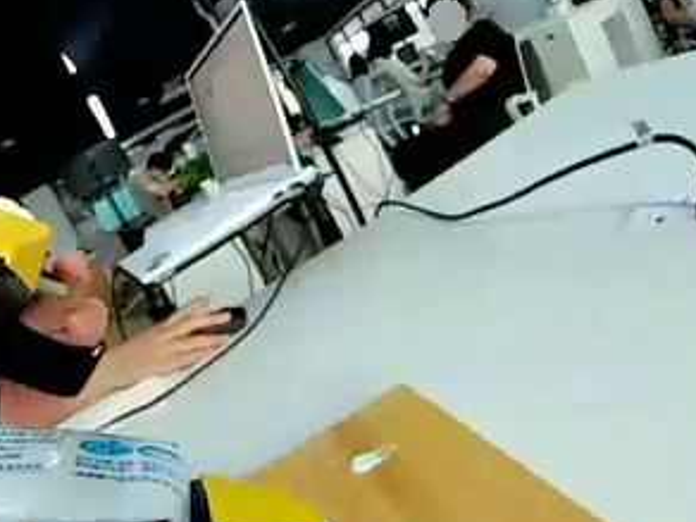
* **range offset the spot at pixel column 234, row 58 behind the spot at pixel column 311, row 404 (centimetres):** 30.4
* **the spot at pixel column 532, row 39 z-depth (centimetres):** 304.3
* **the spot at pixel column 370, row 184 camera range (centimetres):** 202.3
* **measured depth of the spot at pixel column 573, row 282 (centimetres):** 33.9
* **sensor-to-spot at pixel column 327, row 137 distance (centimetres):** 192.4
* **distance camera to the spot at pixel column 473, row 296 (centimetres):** 39.6
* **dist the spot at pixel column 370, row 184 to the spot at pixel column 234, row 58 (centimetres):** 138.3
